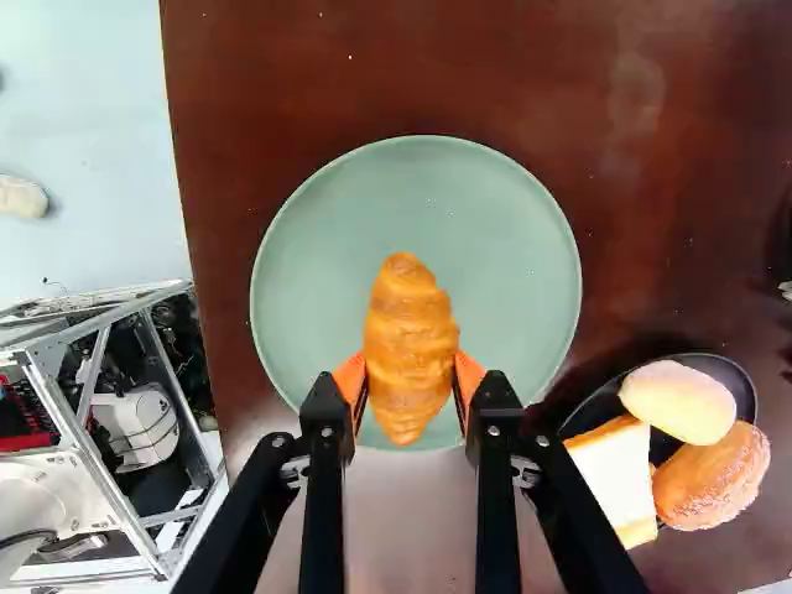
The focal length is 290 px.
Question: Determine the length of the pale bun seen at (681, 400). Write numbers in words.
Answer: Four inches.

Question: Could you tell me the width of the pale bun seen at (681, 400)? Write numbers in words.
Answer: Two inches.

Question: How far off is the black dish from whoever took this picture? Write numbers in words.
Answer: Eleven inches.

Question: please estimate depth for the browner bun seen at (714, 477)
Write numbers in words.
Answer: Eleven inches.

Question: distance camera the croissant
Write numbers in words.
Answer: Six inches.

